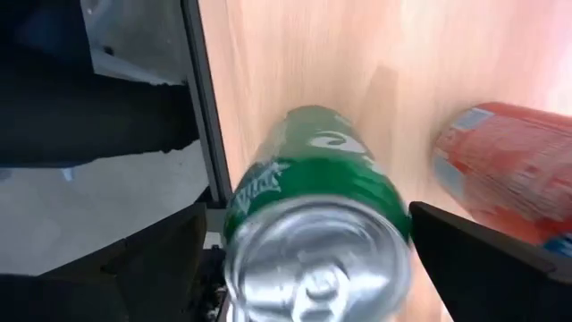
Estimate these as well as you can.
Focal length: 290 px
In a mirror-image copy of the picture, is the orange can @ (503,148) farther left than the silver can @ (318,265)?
yes

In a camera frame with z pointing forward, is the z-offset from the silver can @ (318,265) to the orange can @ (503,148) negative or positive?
positive

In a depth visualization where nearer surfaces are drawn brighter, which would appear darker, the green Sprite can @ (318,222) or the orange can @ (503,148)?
the orange can

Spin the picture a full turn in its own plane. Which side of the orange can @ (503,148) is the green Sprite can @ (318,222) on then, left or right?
left

